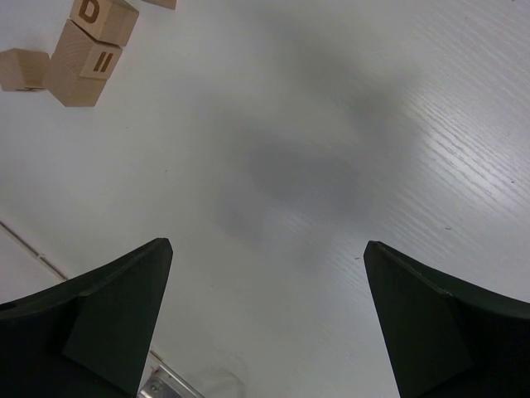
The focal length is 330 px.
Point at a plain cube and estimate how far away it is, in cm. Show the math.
Position in the image: (22, 66)
Edge pixels: (24, 50), (24, 89)
Size in the image = 89 − 50 = 39 px
Physical size ≈ 3.3 cm
Depth = focal length × physical size ÷ size in the image = 330 × 3.3 ÷ 39 = 27.9 cm
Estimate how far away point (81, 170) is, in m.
0.315
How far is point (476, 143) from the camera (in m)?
0.208
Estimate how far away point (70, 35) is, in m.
0.243
